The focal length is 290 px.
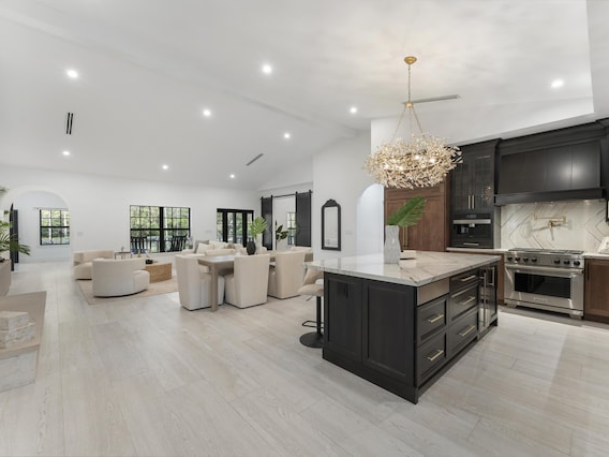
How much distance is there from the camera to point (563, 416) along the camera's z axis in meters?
2.02

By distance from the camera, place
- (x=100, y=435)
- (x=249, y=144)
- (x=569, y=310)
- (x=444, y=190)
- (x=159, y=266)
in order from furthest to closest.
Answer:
(x=249, y=144) > (x=159, y=266) > (x=444, y=190) > (x=569, y=310) > (x=100, y=435)

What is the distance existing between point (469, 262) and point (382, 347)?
1.40 meters

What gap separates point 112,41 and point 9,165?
23.2 feet

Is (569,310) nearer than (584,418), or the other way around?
(584,418)

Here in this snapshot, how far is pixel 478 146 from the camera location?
4.94 metres

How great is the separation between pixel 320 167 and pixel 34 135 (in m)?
6.77

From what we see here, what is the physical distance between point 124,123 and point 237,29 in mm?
4725

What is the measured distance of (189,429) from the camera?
193 centimetres

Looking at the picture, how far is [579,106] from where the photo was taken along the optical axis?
3.80m

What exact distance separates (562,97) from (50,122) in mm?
9158

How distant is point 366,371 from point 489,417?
91 cm

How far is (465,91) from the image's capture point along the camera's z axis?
13.6 ft

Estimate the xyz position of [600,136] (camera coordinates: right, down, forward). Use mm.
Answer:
(4080, -1261, 3927)

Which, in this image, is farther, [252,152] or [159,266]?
[252,152]

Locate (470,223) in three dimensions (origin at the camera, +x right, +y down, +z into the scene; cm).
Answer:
(289, -8, 503)

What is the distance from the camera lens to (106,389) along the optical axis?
2394 millimetres

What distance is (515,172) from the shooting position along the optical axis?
470 cm

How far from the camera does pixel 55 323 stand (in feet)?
13.2

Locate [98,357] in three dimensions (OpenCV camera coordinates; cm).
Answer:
(-206, 129, 297)

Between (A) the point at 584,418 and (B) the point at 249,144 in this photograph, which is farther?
(B) the point at 249,144

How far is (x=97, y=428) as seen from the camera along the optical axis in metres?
1.95

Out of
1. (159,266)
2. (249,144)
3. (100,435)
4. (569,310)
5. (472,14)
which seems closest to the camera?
(100,435)
